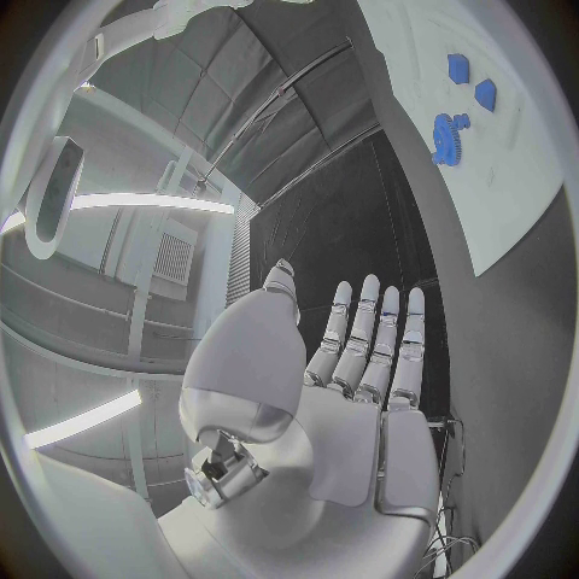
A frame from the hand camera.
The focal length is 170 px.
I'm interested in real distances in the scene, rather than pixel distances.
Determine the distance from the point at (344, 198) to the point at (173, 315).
approx 2.08 meters
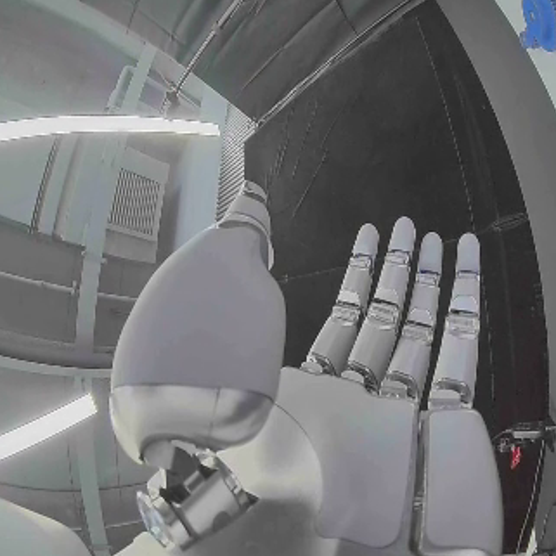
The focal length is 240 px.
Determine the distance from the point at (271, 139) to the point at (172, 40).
approx 0.70 meters
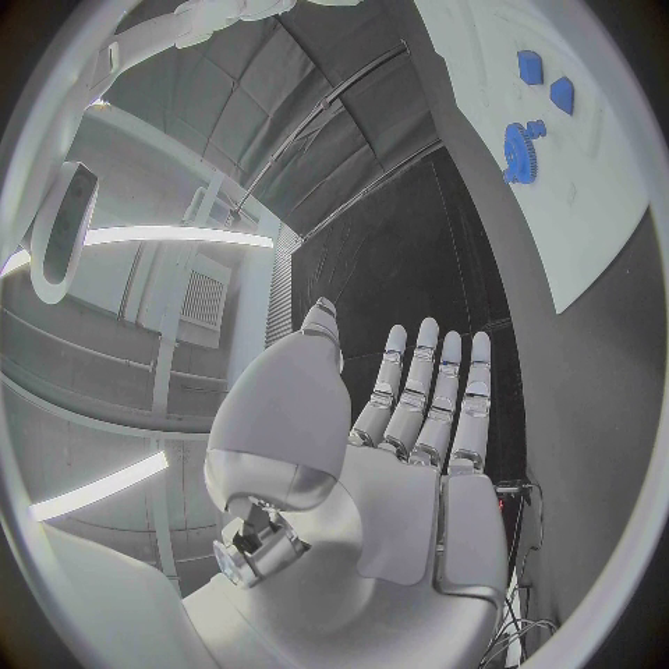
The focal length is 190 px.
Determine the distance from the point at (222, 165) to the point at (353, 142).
approx 0.85 meters
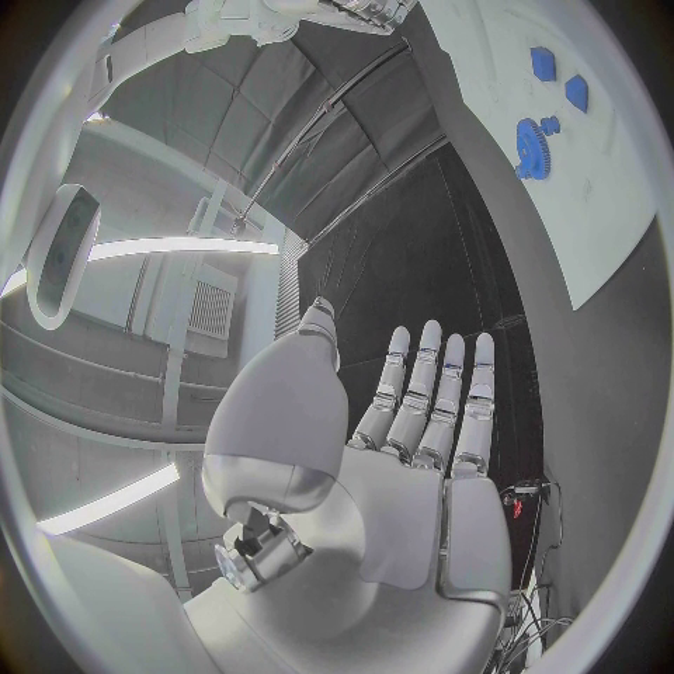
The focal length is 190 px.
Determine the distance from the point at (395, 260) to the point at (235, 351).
approx 1.91 meters
